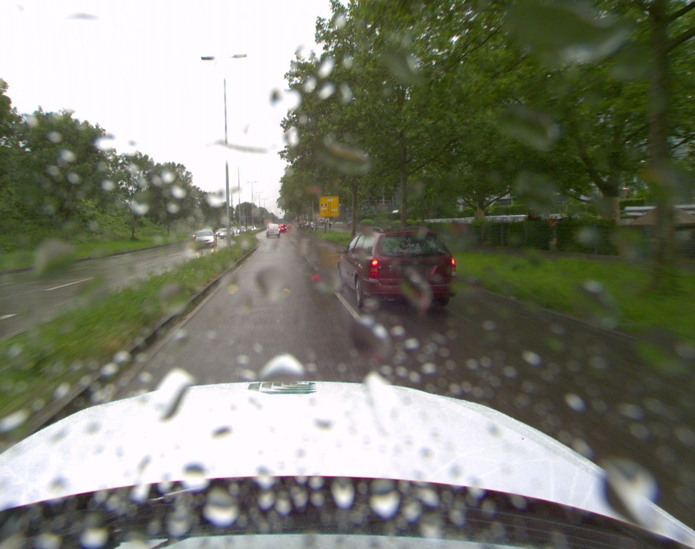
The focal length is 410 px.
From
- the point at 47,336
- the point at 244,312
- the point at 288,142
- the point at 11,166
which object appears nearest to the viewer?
the point at 47,336

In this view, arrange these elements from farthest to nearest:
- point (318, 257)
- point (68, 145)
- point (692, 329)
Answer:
point (318, 257) > point (68, 145) > point (692, 329)

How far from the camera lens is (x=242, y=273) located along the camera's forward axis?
13104mm

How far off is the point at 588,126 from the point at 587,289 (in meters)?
17.3

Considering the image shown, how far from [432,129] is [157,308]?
15.2 m

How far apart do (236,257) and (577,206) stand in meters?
53.0

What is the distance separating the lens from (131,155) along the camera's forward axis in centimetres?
4114

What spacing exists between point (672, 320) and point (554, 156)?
1770 cm

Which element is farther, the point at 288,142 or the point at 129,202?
the point at 129,202

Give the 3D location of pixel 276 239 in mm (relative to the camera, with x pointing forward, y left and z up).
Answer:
(54331, 9756, 4635)

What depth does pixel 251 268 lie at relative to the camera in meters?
14.4

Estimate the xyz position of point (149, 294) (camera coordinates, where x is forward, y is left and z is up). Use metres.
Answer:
(5.56, 2.84, -0.30)

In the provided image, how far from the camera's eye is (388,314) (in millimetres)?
6833

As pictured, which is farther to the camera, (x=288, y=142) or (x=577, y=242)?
(x=288, y=142)

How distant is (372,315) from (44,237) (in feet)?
116

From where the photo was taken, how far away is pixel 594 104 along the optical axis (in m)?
11.7

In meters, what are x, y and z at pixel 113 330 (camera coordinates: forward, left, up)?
(4.54, 2.75, -0.67)

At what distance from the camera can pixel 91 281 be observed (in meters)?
11.7

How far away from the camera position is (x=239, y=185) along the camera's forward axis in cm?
5279

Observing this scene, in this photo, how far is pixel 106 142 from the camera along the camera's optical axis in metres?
29.6

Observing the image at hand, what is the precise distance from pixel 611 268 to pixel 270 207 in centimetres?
4590

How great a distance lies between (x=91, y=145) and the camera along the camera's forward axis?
27.5 meters

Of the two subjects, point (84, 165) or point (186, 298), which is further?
point (84, 165)
